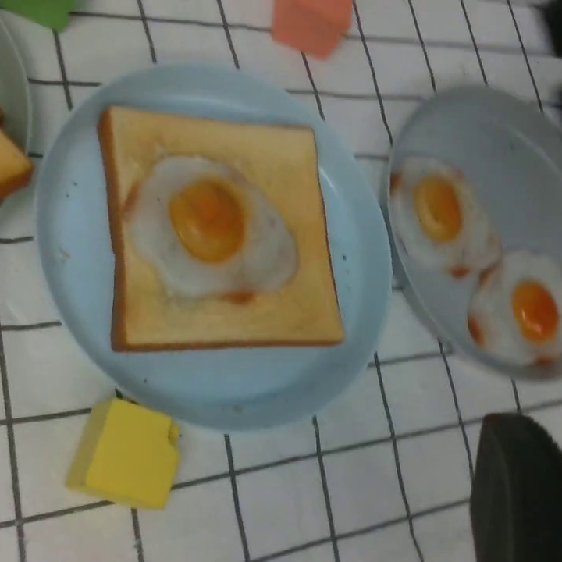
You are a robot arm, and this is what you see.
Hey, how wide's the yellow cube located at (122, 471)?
~4.3 cm
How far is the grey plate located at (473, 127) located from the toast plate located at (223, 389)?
~27.5 cm
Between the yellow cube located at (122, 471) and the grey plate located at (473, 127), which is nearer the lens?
the yellow cube
